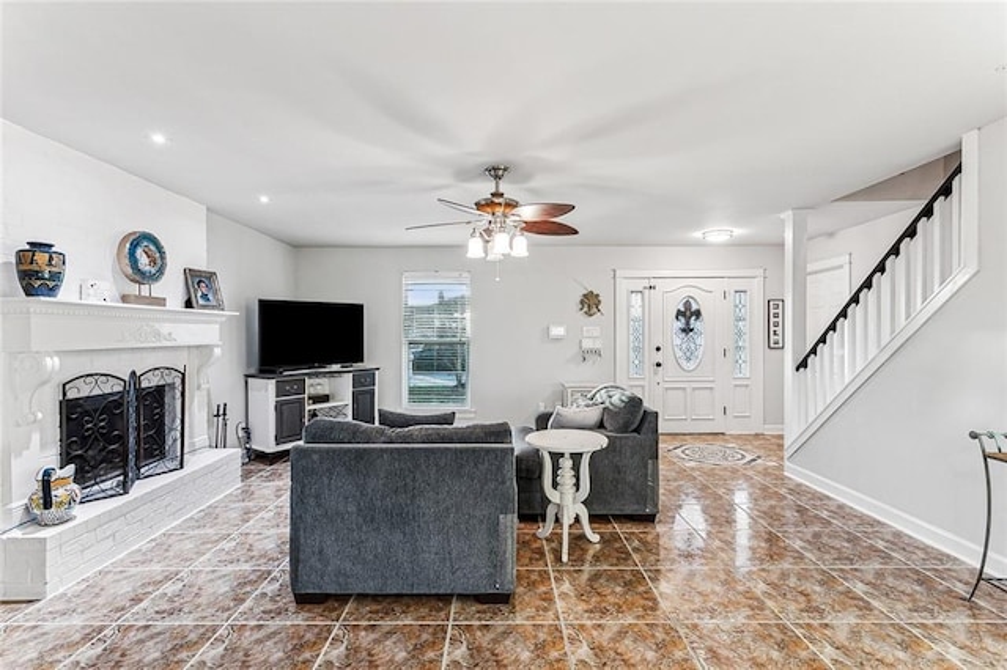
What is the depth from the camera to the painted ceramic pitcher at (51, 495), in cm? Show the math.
Edge pixels: (53, 466), (53, 525)
Physical size parallel to the image plane ≈ 33.4 cm
Apparent size = 525 − 466 = 59 px
Focal length ≈ 480 px
Depth = focal length × physical size / apparent size = 480 × 33.4 / 59 = 271.7 cm
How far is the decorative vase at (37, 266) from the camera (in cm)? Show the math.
Edge pixels: (40, 241), (40, 297)
Physical size parallel to the image plane ≈ 31.4 cm
Apparent size = 297 − 241 = 56 px
Depth = focal length × physical size / apparent size = 480 × 31.4 / 56 = 269.1 cm
